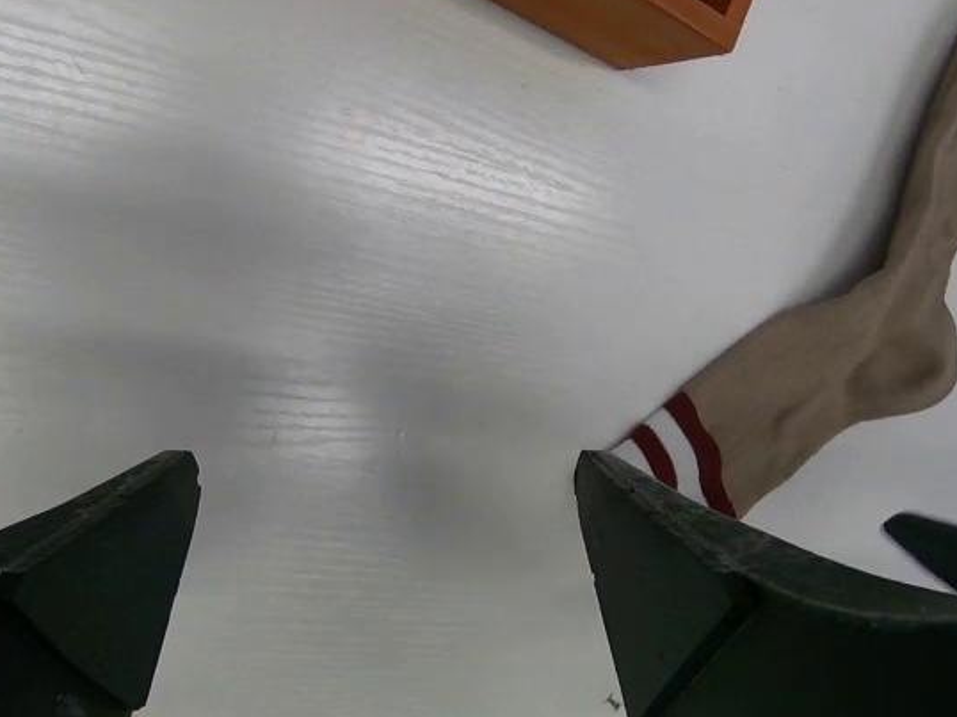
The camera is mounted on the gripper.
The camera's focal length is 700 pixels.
Turning the picture a quarter turn clockwise, is the tan sock at <867, 353> then above or below the red-and-white striped cuff at <669, 445>?
Answer: below
In a Ken Burns effect going from the red-and-white striped cuff at <669, 445> to the tan sock at <867, 353>, does the view drift right or left?
Answer: right
